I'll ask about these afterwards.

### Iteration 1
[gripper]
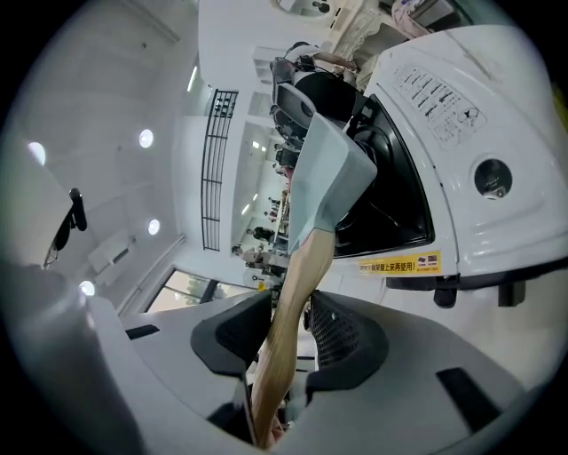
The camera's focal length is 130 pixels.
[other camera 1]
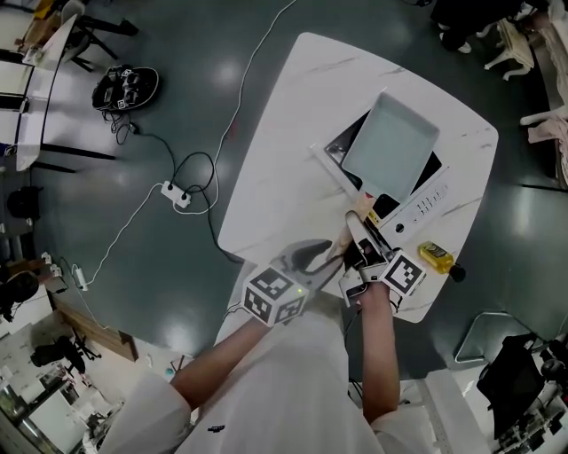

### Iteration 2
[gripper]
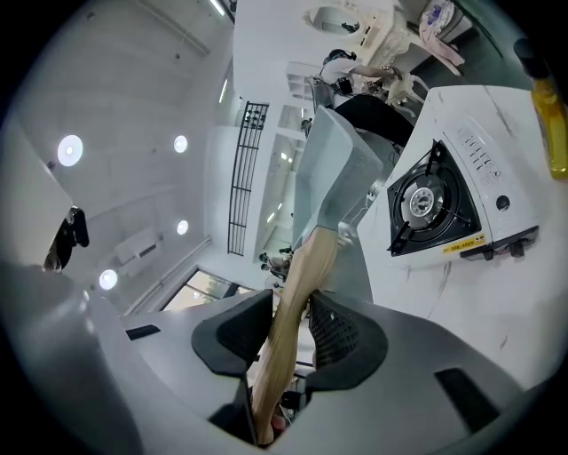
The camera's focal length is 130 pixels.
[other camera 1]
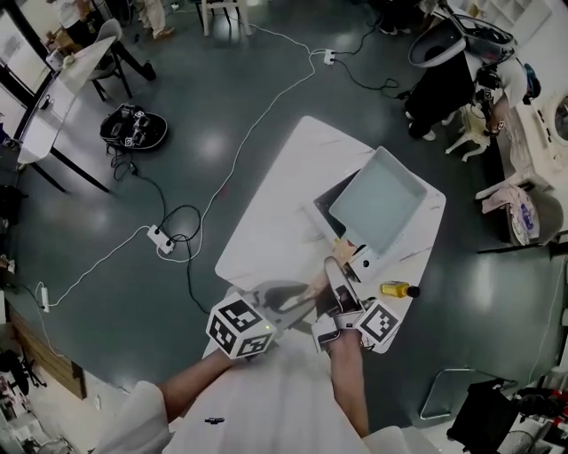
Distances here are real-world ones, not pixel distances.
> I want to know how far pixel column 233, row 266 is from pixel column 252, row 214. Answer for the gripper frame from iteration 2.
About 2.19 metres
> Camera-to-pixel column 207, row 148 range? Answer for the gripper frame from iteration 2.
About 3.88 metres
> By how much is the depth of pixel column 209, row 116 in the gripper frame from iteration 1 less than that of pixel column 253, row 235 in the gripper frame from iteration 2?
2.02 metres
